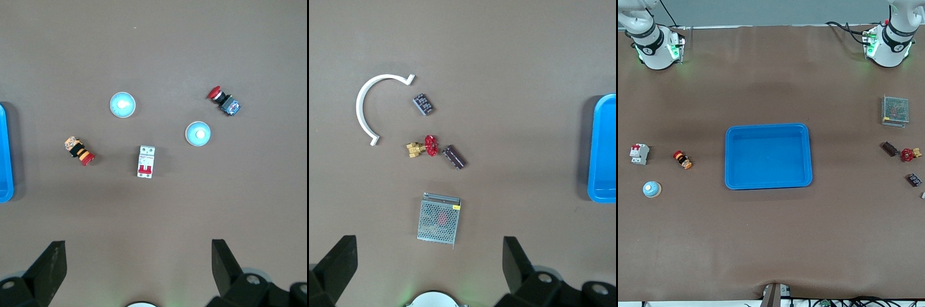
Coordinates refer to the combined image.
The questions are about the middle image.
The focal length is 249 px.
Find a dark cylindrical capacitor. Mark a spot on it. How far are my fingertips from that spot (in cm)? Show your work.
Where the fingertips would meet: pixel (429, 249), depth ≈ 16.4 cm
Dark cylindrical capacitor: pixel (454, 157), depth ≈ 61.7 cm
Forward = object depth − fingertip depth = 61.7 − 16.4 = 45.3 cm
Right of the fingertips ≈ 3.3 cm
Down from the fingertips ≈ -6.0 cm
Straight-line distance = √(forward² + right² + down²) = √(45.3² + 3.3² + (-6.0)²) = 45.8 cm
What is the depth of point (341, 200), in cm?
67.4
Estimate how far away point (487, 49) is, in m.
0.577
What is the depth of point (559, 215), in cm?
65.3
